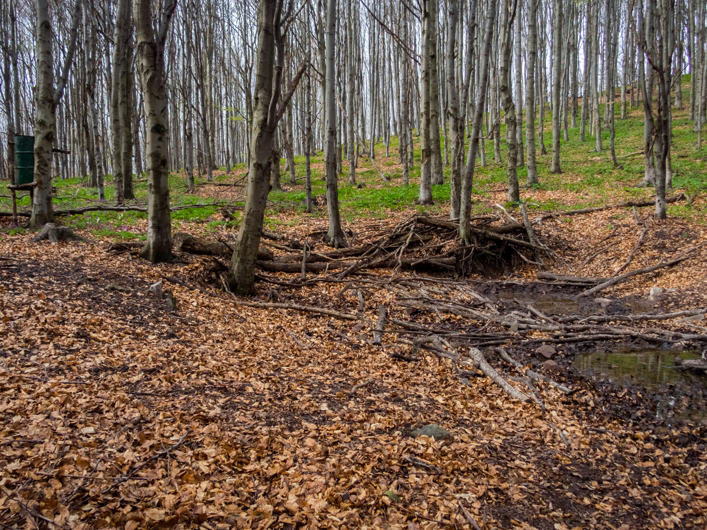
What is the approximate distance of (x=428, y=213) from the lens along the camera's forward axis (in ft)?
43.2

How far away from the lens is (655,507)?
10.6 ft

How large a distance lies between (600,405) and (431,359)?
6.31 feet

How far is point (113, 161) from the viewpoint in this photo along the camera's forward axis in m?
14.0

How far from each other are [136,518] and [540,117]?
90.9ft

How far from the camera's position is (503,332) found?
637cm

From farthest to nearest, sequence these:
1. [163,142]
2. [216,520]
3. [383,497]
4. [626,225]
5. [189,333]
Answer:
1. [626,225]
2. [163,142]
3. [189,333]
4. [383,497]
5. [216,520]

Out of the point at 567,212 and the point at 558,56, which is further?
the point at 558,56

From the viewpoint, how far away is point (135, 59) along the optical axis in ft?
50.3

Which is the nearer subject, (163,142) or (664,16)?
(163,142)

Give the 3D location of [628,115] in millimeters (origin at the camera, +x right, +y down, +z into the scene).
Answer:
(20140, -10955, 31919)

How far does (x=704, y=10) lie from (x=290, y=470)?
1335 inches

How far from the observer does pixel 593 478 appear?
139 inches

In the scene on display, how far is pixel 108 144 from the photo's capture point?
38.3 meters

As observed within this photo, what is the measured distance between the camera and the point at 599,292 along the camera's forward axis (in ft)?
27.8

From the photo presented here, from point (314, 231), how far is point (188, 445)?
9.15 metres

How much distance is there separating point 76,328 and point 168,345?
0.93 m

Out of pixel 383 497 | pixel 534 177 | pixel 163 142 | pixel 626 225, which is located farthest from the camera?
pixel 534 177

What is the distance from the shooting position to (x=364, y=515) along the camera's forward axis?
9.13 feet

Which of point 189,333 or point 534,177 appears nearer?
point 189,333

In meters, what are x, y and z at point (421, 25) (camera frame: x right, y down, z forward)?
(1.88, -6.60, 11.94)

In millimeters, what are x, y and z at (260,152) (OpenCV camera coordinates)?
(-1460, -1751, 6738)

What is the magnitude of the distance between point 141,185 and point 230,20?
11585 millimetres
